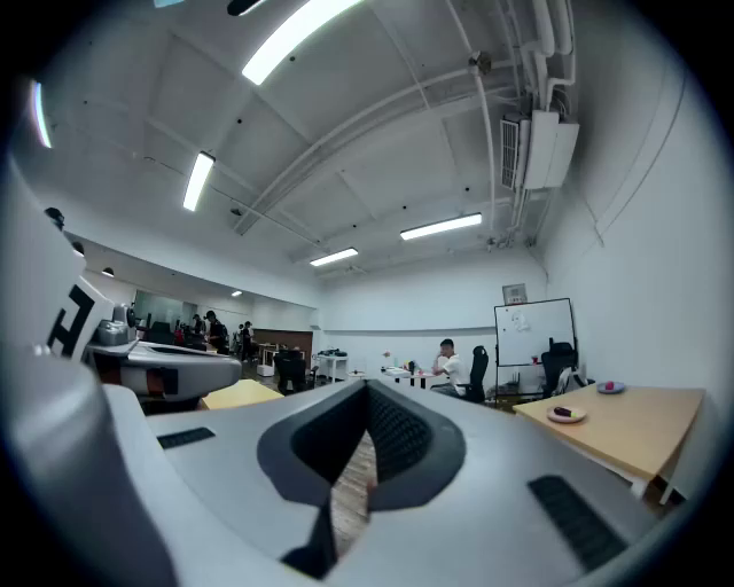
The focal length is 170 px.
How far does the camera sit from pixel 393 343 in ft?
13.07

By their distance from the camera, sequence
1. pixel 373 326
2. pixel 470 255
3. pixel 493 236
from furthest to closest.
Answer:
1. pixel 373 326
2. pixel 470 255
3. pixel 493 236

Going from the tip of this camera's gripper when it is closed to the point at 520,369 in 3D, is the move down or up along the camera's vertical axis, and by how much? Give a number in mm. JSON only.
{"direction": "down", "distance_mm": 1288}

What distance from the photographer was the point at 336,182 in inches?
95.46

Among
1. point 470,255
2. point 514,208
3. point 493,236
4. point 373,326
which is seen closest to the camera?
point 514,208

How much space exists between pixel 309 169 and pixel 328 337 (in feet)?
14.41

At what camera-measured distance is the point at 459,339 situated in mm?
3217

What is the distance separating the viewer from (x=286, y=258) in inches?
177.48

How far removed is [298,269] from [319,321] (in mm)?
1697

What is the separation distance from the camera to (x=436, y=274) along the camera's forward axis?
3.71 metres

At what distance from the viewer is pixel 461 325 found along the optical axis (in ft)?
10.54

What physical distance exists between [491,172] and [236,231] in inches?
190.18

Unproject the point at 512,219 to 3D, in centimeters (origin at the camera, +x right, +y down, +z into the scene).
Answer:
(237.8, -125.7, 228.1)

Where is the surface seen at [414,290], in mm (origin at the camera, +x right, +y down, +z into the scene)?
(1028, -86, 3922)

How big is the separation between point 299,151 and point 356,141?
0.87 meters

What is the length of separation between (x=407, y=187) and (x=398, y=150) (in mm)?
632

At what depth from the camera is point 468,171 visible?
6.406 feet

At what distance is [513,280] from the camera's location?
110.97 inches

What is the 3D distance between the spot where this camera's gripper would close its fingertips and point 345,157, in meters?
2.55

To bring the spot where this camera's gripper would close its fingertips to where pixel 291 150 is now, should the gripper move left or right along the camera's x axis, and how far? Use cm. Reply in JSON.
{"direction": "left", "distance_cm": 109.6}

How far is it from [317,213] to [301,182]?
87.9 centimetres

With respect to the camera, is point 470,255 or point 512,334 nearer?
point 512,334

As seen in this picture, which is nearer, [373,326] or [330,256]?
[330,256]

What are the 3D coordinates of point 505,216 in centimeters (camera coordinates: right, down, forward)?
(234.5, -136.3, 240.0)

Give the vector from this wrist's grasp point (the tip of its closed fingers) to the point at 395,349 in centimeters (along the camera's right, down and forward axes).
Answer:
(59.4, 124.0, 383.4)

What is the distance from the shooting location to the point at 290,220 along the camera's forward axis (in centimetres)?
324.3

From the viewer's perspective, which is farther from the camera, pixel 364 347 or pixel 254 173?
pixel 364 347
